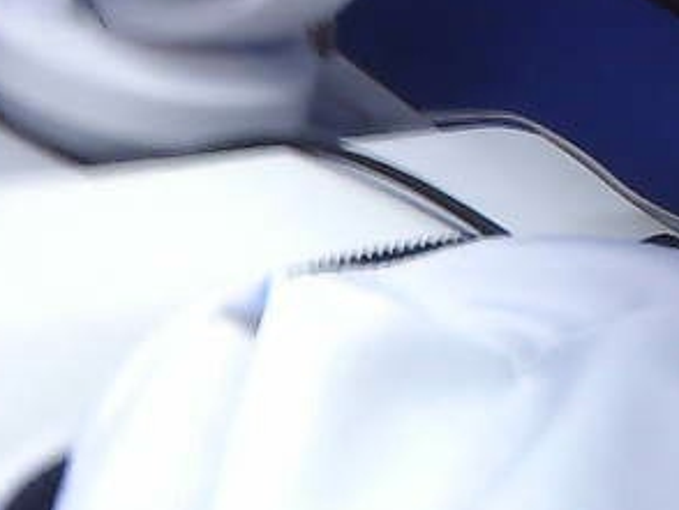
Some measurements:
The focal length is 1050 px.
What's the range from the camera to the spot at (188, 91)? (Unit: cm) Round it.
about 57 centimetres
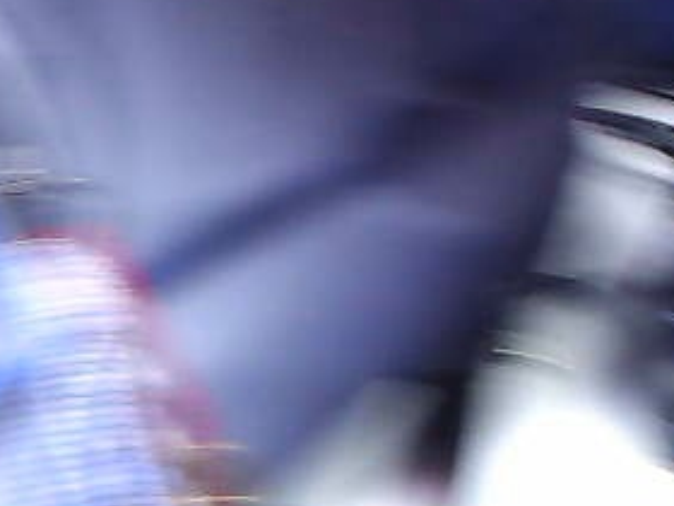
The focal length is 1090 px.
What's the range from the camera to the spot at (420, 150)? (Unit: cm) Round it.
about 29 centimetres
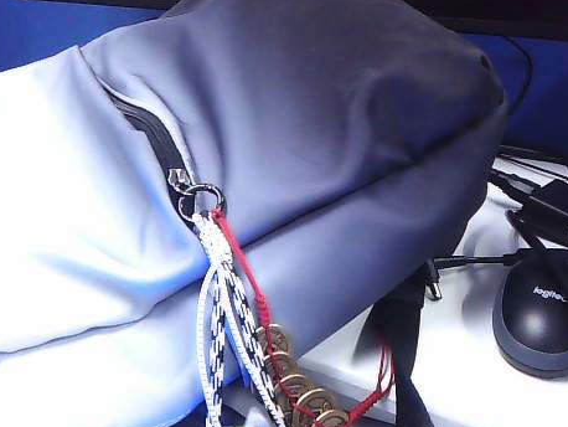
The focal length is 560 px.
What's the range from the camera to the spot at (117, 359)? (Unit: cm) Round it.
about 26 centimetres
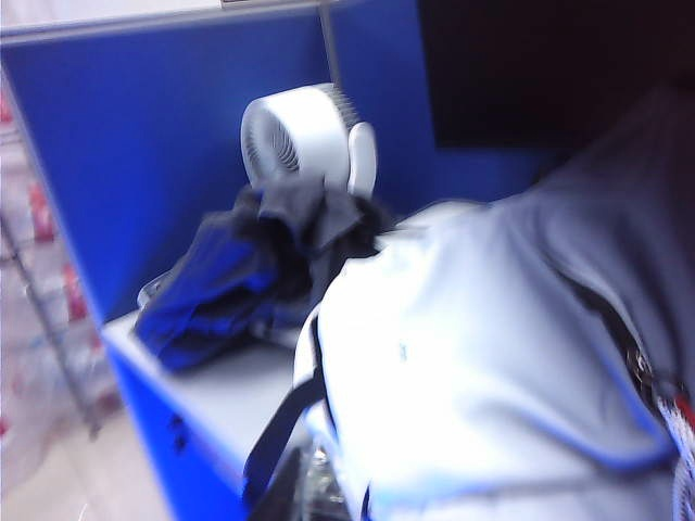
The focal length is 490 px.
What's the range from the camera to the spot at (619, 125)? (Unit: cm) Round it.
about 49 centimetres
